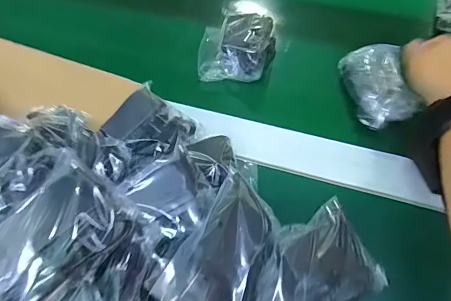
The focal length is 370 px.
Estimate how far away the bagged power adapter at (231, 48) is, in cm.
49.6
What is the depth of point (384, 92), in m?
0.421
